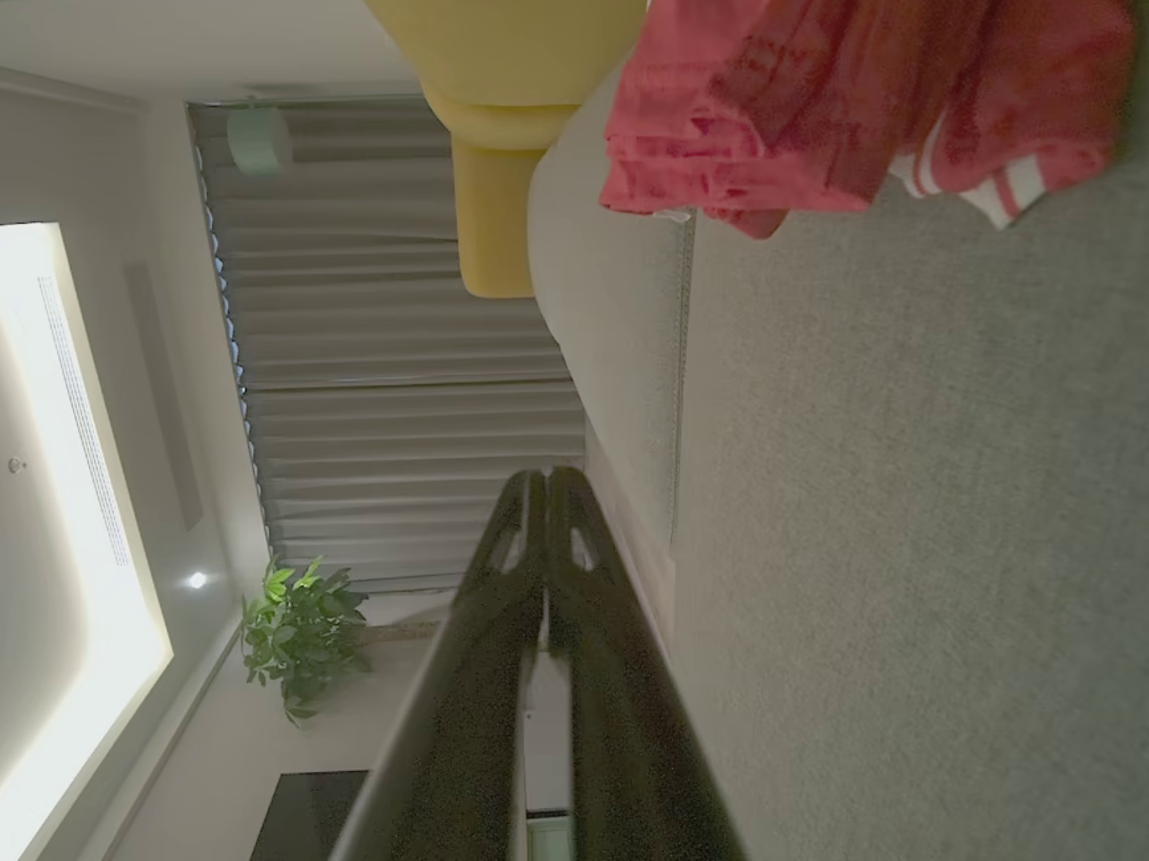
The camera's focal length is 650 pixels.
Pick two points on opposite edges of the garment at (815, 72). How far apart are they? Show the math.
Physical span ≈ 11.4 cm
Edges: (623, 72), (1129, 72)
Span in pixels = 1129 - 623 = 506 px
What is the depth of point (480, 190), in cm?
268.1
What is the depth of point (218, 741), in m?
3.099
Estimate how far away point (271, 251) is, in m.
3.587
